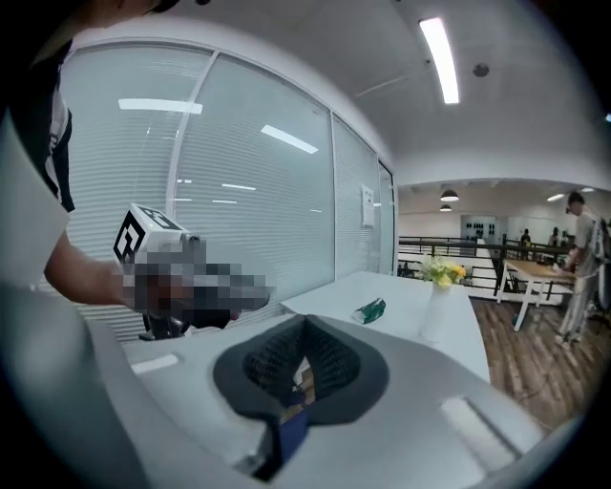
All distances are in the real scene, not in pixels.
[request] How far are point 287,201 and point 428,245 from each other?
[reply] 3.10 metres
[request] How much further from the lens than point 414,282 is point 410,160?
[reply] 1.30 metres
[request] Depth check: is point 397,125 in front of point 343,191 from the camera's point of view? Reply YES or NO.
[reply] NO
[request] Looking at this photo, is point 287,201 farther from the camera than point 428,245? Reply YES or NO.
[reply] NO
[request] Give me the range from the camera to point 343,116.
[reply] 1.27 metres
